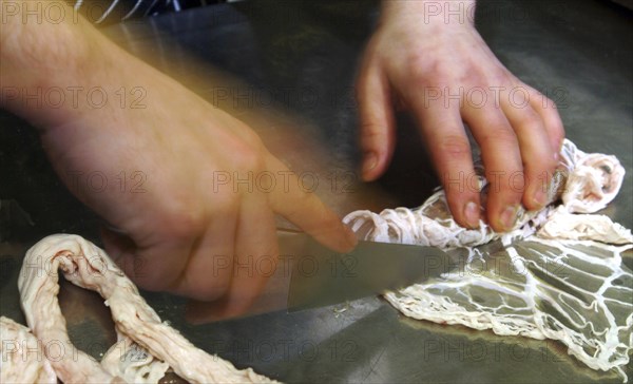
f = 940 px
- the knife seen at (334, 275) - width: 4.4 centimeters.
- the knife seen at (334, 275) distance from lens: 58.1 centimeters.
